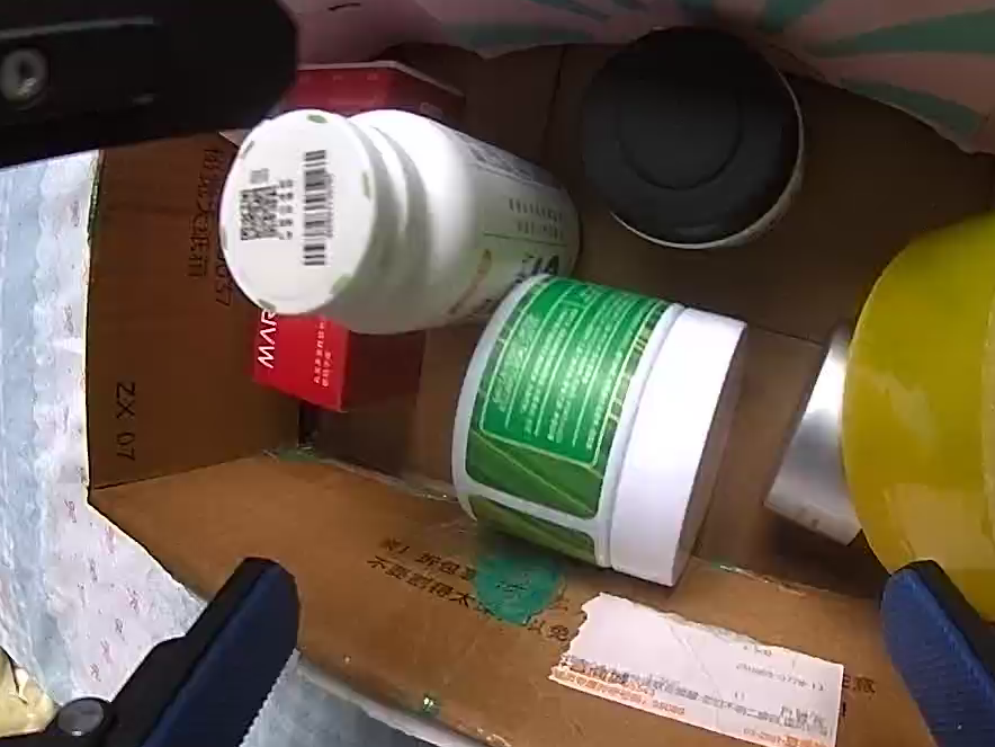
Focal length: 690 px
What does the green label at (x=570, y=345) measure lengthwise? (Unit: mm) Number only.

50

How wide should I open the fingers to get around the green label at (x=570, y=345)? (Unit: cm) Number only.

3.1

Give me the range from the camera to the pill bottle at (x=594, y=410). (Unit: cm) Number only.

14.0

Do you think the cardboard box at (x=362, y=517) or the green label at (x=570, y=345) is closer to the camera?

green label

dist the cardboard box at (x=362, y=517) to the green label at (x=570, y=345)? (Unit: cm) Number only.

9.1

